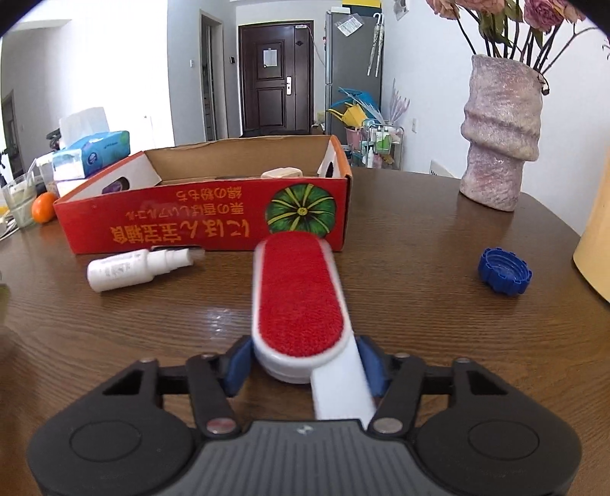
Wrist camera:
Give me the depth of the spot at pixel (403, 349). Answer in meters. 0.167
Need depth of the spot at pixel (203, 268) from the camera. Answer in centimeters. 23.4
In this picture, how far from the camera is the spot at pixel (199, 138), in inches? 111.2
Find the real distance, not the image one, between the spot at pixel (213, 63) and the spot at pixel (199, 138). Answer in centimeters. 133.0
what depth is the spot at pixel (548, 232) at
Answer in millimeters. 315
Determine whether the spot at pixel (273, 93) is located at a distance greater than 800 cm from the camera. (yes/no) No
